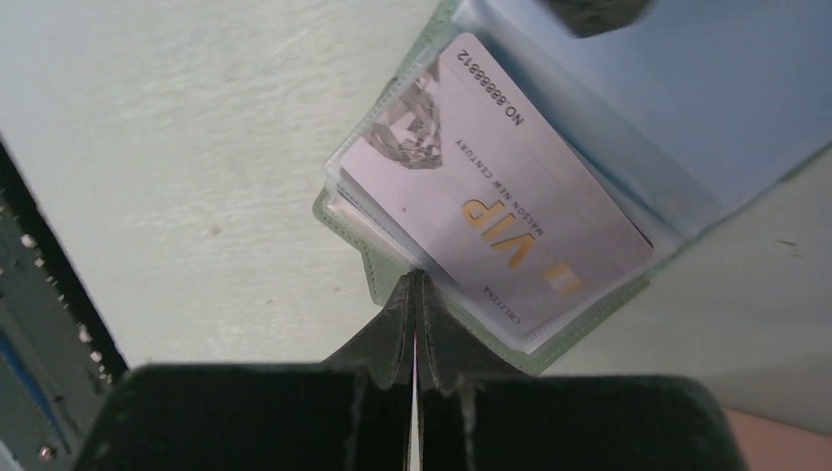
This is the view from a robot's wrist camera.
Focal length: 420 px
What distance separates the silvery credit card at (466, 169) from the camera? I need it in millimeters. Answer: roughly 124 mm
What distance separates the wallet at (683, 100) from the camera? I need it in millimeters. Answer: roughly 115 mm
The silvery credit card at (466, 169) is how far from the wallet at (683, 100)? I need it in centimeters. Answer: roughly 6.2 cm
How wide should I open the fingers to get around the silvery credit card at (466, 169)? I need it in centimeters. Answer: roughly 5.3 cm
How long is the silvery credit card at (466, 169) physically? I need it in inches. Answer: roughly 3.5 in
